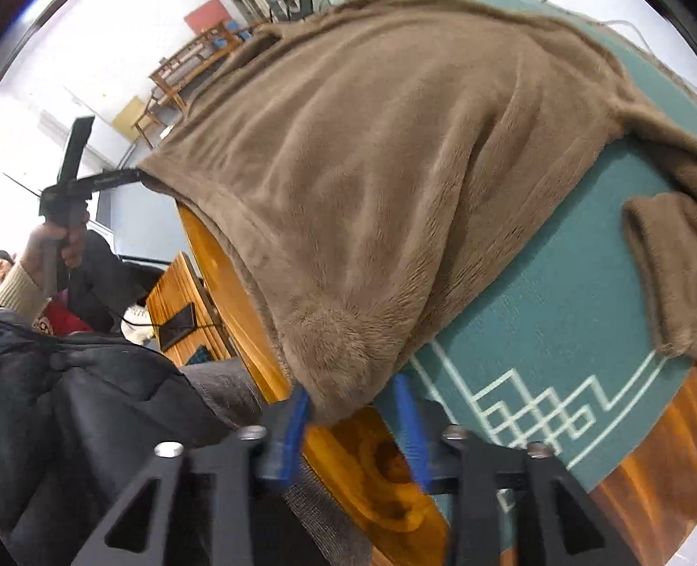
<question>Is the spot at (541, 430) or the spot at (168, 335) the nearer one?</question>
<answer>the spot at (541, 430)</answer>
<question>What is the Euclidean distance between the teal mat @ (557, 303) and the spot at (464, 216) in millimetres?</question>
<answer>66 millimeters</answer>
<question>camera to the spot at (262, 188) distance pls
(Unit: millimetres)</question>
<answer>193 millimeters</answer>
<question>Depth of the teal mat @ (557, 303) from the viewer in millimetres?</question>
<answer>109 millimeters</answer>
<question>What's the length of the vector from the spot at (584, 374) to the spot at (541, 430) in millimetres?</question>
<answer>34 millimeters</answer>
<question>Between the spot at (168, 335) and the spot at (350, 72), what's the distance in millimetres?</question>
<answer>749 millimeters</answer>
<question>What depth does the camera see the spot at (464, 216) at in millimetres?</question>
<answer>137 millimeters</answer>
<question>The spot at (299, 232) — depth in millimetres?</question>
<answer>163 millimeters</answer>
